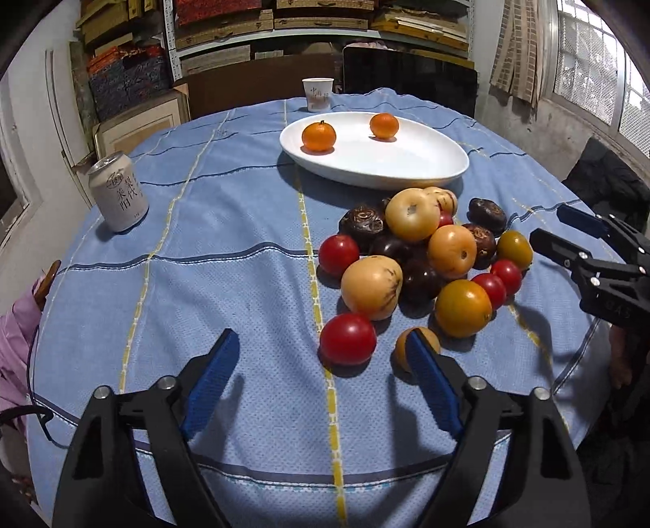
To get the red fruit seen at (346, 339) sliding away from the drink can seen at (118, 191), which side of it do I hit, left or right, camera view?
Left.
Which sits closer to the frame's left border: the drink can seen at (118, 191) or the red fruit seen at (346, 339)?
The drink can.
